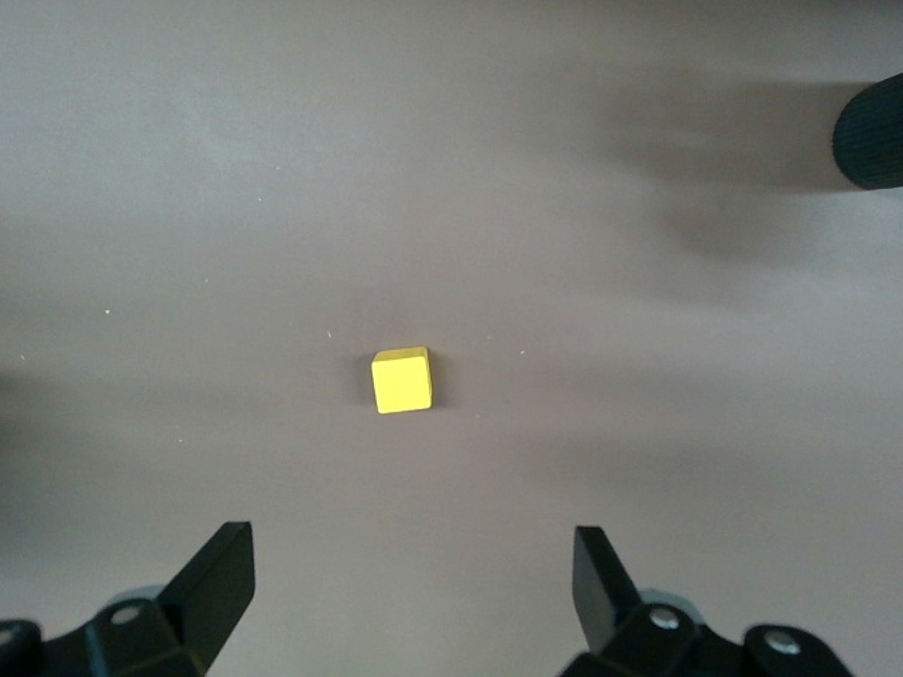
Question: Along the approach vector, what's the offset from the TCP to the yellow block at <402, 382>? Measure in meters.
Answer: 0.337

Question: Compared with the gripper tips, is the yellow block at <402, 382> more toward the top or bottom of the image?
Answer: Top

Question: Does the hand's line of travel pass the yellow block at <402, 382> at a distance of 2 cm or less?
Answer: No

